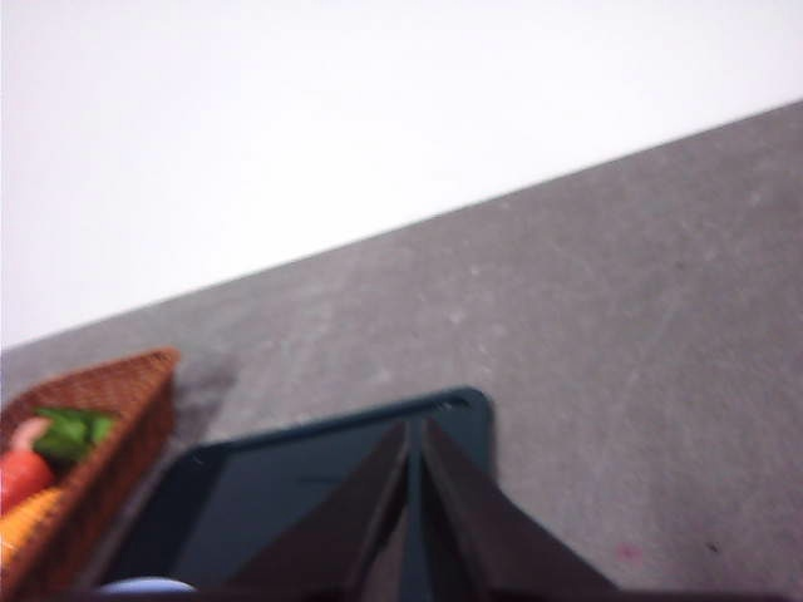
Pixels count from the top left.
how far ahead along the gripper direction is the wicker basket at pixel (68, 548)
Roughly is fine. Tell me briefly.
Approximately 0.19 m.
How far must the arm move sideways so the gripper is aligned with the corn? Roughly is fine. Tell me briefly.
Probably 0.27 m left.
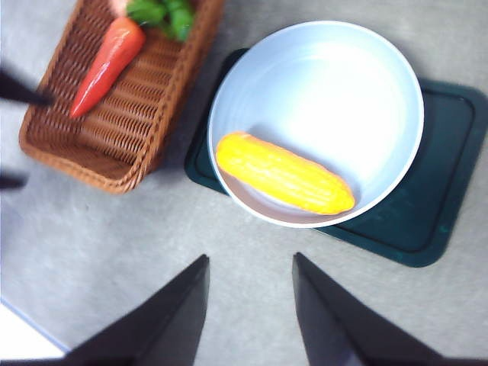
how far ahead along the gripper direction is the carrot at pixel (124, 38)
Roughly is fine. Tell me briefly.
Approximately 0.33 m.
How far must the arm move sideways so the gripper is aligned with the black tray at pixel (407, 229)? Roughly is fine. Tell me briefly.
Probably 0.13 m right.
